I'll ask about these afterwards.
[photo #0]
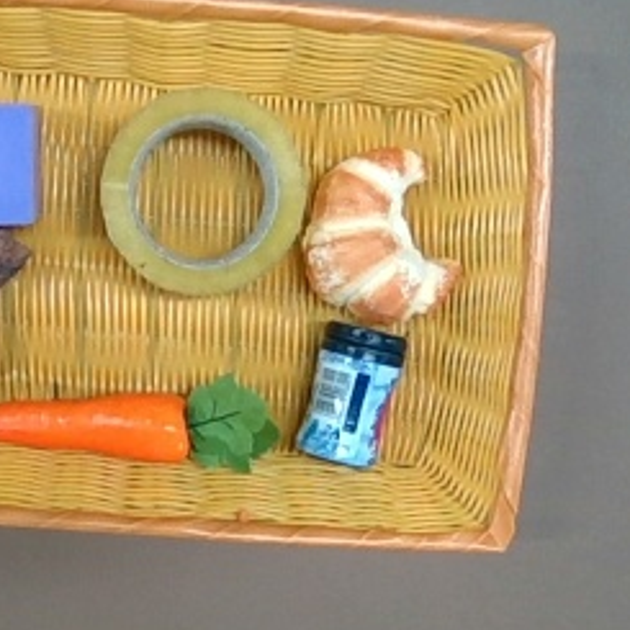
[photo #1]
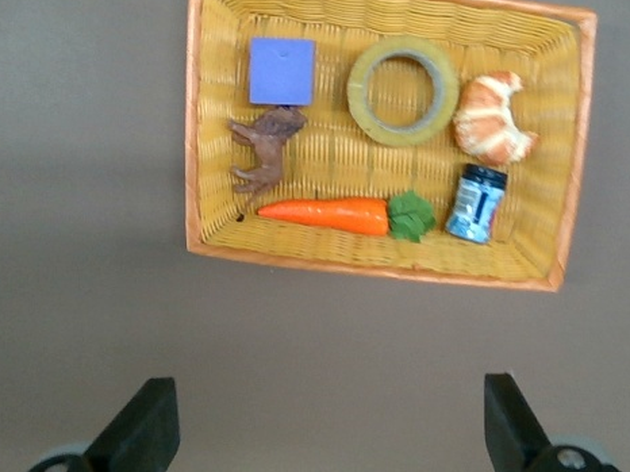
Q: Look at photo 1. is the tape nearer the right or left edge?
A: right
